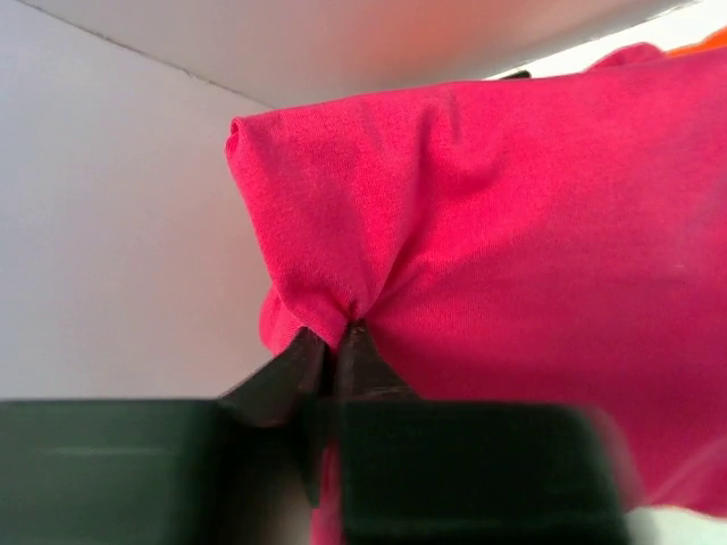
### Of the point at (x=688, y=491) and the point at (x=599, y=240), which sits deeper in the scene? Reply in plain English.
In terms of distance to the camera, between the point at (x=688, y=491) and the point at (x=599, y=240) the larger belongs to the point at (x=688, y=491).

### Figure out the depth difference between the point at (x=220, y=177) and the closer point at (x=299, y=302)
Reply in plain English.
The difference in camera distance, the point at (x=220, y=177) minus the point at (x=299, y=302), is 16.6 centimeters.

### Pick the farther one: the point at (x=317, y=320) or the point at (x=286, y=70). Reply in plain English.
From the camera's viewpoint, the farther of the point at (x=317, y=320) and the point at (x=286, y=70) is the point at (x=286, y=70).

### The point at (x=212, y=202) is how far from the camera? Reply in plain English.
In this image, the depth of the point at (x=212, y=202) is roughly 27.7 centimeters.

### the depth at the magenta cloth at (x=500, y=227)? Reply in plain English.
In this image, the depth of the magenta cloth at (x=500, y=227) is roughly 13.4 centimeters.

